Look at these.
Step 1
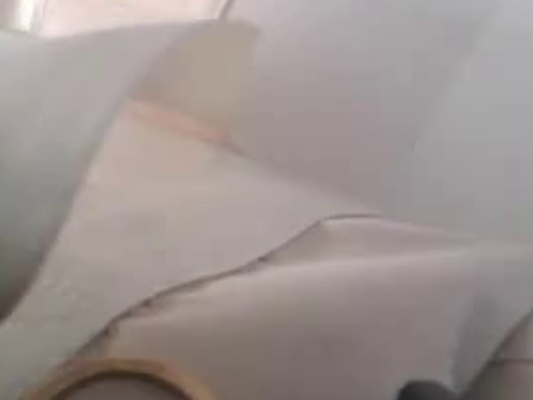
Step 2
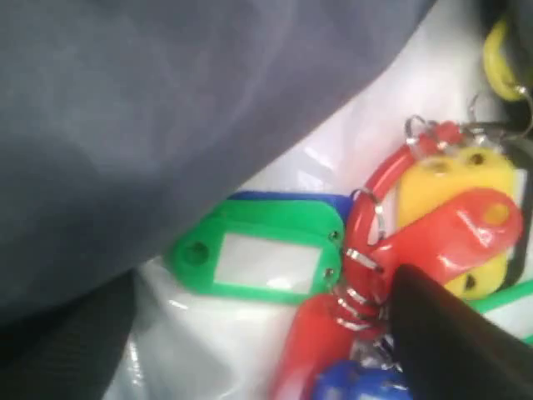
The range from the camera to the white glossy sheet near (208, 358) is 101 millimetres.
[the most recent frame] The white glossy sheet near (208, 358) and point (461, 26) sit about 114 millimetres from each other.
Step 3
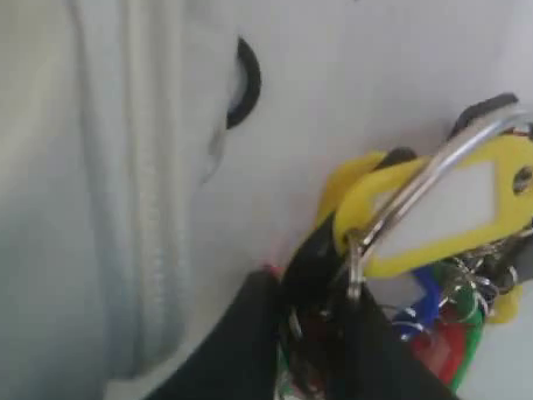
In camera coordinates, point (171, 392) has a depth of 76 millimetres.
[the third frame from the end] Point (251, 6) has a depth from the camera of 329 millimetres.
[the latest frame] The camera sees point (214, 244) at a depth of 195 millimetres.
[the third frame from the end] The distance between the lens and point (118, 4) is 342 millimetres.
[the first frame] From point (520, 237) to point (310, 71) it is 87 millimetres.
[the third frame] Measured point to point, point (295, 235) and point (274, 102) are 45 millimetres apart.
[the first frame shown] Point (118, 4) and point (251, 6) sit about 50 millimetres from each other.
